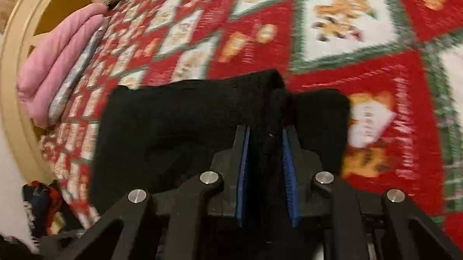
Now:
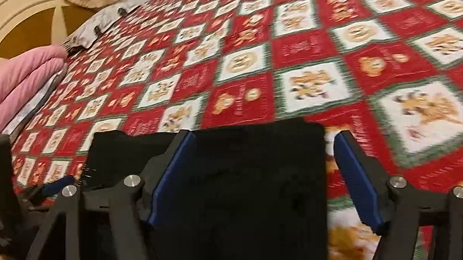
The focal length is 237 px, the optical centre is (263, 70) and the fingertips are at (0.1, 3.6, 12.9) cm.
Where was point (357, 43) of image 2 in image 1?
out of view
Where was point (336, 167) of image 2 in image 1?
[356, 167]
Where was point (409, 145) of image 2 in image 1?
out of view
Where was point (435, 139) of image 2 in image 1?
out of view
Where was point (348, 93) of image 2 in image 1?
[393, 34]
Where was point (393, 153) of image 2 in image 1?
[448, 173]
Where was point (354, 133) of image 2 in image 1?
[393, 113]
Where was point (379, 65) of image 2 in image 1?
out of view
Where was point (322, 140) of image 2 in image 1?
[347, 118]
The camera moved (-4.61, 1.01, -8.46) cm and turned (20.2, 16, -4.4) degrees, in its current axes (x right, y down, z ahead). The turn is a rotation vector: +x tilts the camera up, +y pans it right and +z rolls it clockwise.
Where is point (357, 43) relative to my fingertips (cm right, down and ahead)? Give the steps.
Match in image 1: out of view, so can't triangulate
Estimated depth ~ 32.0 cm
Right of the camera ~ 13.4 cm
Down from the camera ~ -3.8 cm
From the fingertips = (right, down, depth) - fingertips = (13.4, -3.8, 32.0) - (0.1, 3.6, 12.9) = (13.3, -7.4, 19.1) cm
Between the fingers? no
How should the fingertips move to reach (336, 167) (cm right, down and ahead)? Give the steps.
Match in image 1: (356, 167)
Lens distortion: noticeable, but triangulation still works here
Without the rotation = (356, 167) rotated by (-20.2, -16, 4.4) degrees = (286, 280)
Disparity in y = 280 - 167 = 113 px
Pixels from centre = 280 - 70 = 210 px
Depth = (focal length * move down - pixels from centre * move ahead) / disparity = (237 * 1.01 - 210 * (-8.46)) / 113 = (239.37 - (-1776.6)) / 113 = 2015.97 / 113 = 17.8 cm
Right of the camera ~ 6.1 cm
Down from the camera ~ 8.1 cm
From the fingertips = (right, down, depth) - fingertips = (6.1, 8.1, 17.8) - (0.1, 3.6, 12.9) = (6.0, 4.5, 4.9) cm
Between the fingers? no
